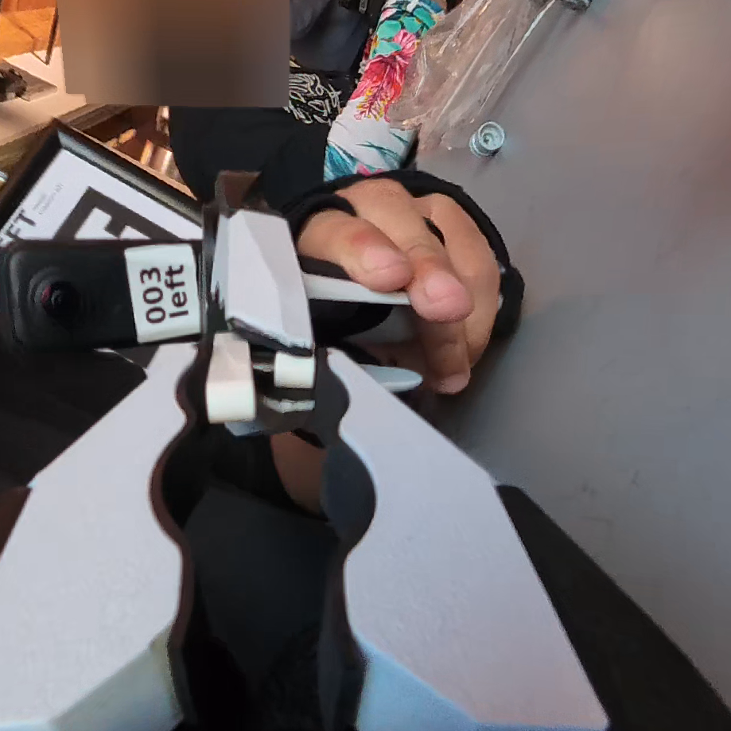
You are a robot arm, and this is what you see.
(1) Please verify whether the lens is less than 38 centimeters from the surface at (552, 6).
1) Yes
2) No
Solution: 2
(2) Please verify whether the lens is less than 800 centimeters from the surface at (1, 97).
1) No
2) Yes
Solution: 2
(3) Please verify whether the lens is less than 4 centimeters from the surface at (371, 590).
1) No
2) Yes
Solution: 1
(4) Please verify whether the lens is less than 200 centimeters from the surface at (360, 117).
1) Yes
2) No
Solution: 1
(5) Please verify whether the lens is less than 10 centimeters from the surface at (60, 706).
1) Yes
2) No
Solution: 1
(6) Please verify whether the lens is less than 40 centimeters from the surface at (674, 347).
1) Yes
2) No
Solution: 1
